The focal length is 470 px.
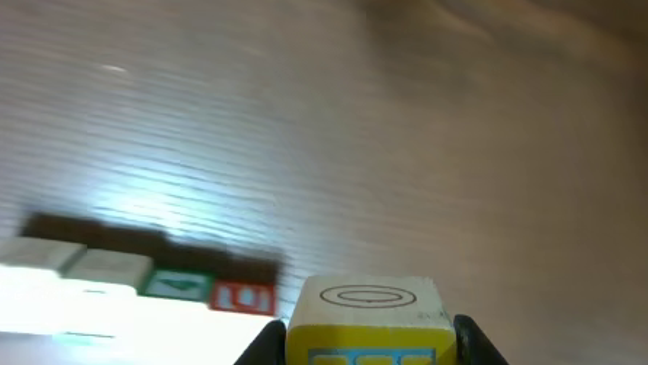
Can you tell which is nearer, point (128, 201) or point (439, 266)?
point (128, 201)

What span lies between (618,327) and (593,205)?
82 millimetres

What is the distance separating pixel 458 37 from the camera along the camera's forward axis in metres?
0.214

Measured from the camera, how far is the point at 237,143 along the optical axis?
22.0 centimetres

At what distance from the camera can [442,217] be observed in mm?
237

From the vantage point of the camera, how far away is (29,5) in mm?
199

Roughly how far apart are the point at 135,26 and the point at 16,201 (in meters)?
0.095

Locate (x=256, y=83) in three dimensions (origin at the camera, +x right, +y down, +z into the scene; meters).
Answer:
(-0.029, -0.044, 0.213)

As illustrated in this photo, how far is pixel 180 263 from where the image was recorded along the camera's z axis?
9.16 inches

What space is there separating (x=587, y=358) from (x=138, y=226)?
26.0 cm

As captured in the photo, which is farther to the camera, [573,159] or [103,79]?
[573,159]

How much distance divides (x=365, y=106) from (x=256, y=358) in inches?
6.28

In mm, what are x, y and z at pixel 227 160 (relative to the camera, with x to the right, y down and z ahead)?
(-44, -10, 221)

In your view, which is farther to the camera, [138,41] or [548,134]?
[548,134]

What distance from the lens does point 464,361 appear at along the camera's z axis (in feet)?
0.259

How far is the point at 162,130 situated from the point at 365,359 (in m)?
0.166

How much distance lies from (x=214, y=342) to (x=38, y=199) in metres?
0.106

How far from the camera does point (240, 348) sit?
0.810ft

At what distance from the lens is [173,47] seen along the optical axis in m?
0.207

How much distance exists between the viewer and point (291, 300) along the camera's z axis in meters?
0.242

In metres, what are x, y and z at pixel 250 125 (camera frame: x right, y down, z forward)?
(-0.033, -0.026, 0.218)
